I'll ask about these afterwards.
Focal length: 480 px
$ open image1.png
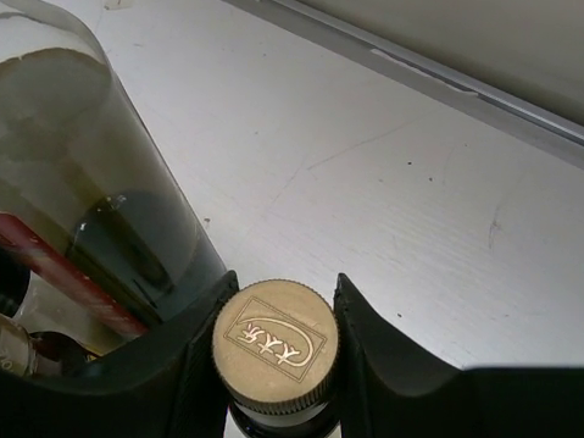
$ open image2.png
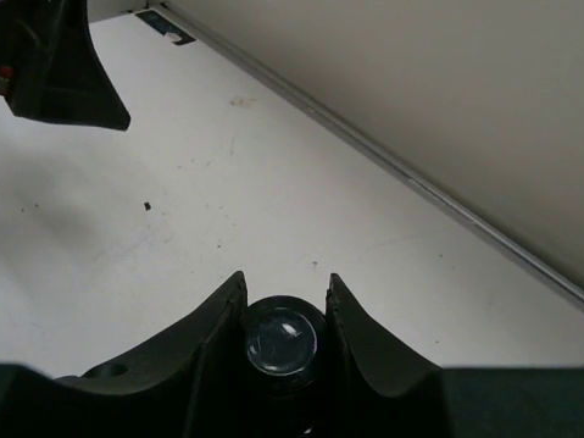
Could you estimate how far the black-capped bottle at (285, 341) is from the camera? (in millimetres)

110

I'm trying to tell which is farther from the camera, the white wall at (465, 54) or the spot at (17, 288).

white wall at (465, 54)

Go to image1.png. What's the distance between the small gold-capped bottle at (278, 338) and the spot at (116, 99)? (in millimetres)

90

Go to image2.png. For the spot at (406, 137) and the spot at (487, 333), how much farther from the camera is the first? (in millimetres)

166

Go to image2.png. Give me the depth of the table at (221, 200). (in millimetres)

495

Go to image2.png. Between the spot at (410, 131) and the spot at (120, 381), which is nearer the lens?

spot at (120, 381)

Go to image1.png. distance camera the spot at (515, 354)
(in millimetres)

236

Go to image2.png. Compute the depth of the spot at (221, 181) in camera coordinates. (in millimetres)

515

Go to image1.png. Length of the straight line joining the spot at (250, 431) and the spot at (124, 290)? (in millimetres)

87

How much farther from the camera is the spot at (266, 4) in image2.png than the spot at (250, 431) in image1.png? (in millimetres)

534

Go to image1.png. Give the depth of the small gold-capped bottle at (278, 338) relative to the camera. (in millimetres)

101

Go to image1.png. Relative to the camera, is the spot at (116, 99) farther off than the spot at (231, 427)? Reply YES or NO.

NO

